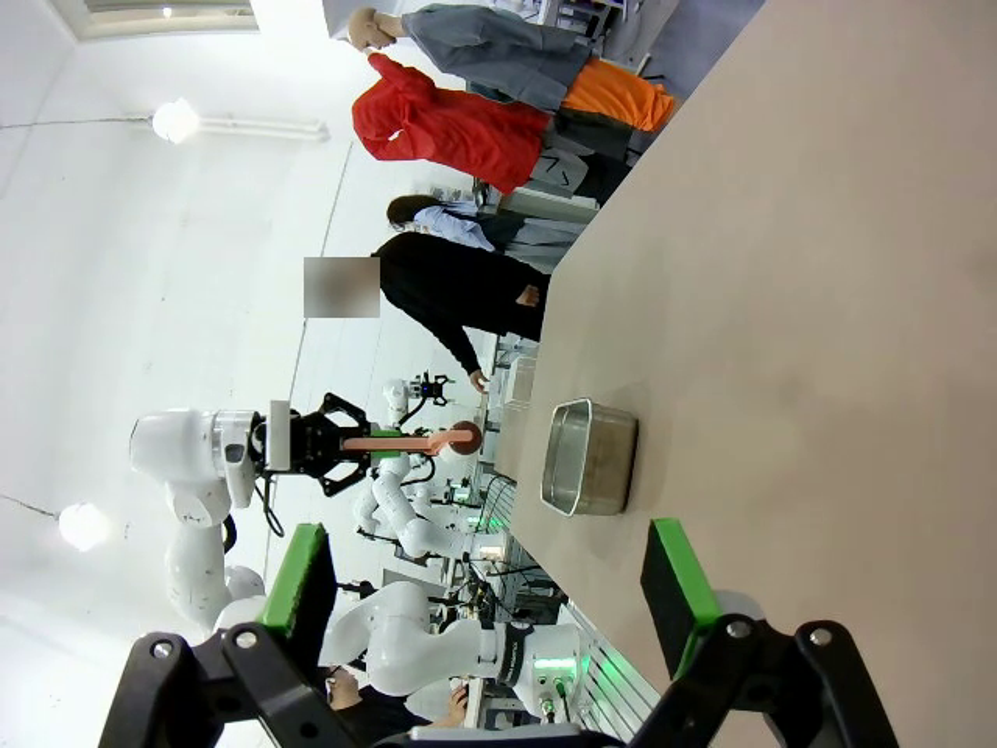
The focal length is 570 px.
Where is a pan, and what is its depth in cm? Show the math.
Pixel: (591, 458)
Endpoints: (581, 515), (598, 404)
Span in pixels = √((598 - 581)² + (515 - 404)²) = 112 px
Real span ≈ 11.4 cm
Depth = focal length × real span / span in pixels = 570 × 11.4 / 112 = 58.0 cm
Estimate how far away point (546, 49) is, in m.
1.83
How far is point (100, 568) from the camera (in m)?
3.63
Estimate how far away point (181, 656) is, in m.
0.08
